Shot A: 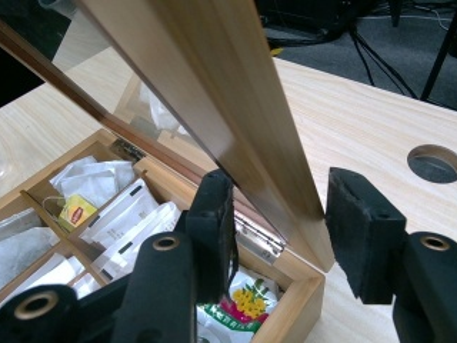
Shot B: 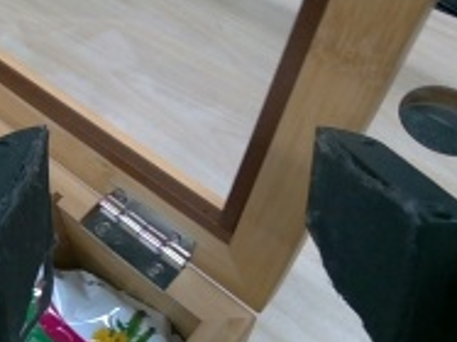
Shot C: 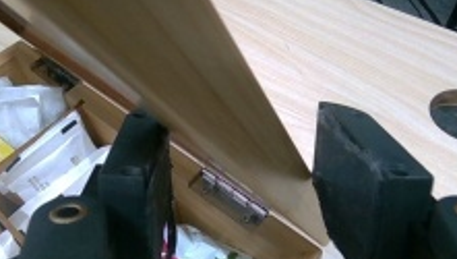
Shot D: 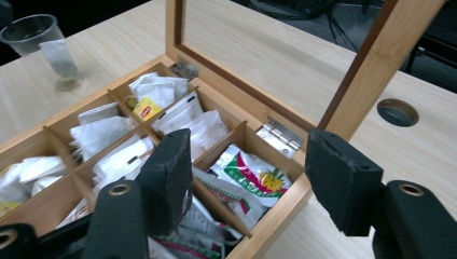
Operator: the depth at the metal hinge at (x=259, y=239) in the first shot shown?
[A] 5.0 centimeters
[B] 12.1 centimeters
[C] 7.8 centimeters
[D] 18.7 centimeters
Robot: [D]
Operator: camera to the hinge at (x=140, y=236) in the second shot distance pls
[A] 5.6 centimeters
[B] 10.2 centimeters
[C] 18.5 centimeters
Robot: [C]
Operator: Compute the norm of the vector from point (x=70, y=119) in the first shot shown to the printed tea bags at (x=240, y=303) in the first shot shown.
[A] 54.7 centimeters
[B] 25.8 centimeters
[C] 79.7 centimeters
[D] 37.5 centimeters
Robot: [D]
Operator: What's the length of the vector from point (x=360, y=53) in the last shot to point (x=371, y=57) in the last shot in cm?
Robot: 0.7 centimeters
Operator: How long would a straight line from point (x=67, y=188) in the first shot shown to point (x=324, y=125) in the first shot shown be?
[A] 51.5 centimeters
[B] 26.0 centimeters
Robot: [B]
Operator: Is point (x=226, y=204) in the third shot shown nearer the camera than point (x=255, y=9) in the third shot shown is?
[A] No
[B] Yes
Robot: [B]
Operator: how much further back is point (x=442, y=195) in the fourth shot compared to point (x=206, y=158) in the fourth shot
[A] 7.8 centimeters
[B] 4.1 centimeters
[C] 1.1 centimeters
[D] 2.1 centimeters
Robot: [B]
